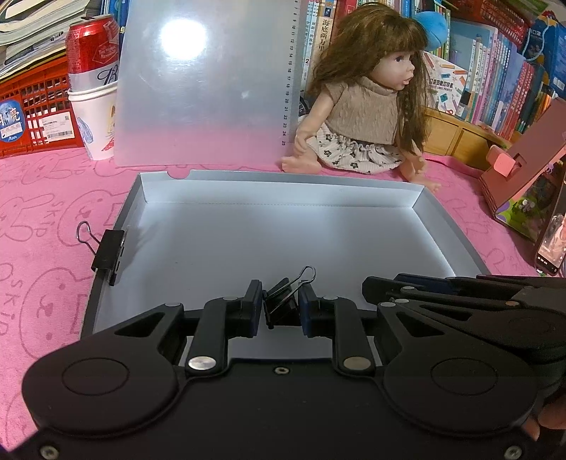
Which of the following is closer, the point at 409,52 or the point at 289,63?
the point at 409,52

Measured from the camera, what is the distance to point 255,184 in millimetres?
231

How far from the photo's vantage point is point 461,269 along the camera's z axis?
0.210m

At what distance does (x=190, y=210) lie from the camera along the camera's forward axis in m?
0.219

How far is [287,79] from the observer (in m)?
0.287

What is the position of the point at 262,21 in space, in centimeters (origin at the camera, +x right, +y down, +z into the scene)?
(-2.3, -24.5, 25.2)

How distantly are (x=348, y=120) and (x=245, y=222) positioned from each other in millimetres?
195

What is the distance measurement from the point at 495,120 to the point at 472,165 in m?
0.160

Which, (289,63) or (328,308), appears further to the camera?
(289,63)

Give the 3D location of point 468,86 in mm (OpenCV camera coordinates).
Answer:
(349, -255, 353)

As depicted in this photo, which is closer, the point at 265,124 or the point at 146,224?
the point at 146,224

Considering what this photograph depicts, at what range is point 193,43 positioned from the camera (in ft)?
0.793

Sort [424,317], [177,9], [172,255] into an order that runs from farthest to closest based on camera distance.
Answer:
[177,9] > [172,255] > [424,317]

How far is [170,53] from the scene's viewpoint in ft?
0.780

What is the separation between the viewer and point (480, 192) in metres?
0.372

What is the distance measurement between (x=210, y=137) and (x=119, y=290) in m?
0.200

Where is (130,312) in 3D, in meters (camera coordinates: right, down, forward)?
(-0.098, 0.057, 0.144)

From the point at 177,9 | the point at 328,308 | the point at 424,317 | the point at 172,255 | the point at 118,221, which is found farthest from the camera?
the point at 177,9

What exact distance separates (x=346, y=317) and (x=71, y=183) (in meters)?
0.313

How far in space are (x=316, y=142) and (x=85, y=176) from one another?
287 mm

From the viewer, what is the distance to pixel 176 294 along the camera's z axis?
0.161 meters

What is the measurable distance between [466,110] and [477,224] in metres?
0.243

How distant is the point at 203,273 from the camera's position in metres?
0.178
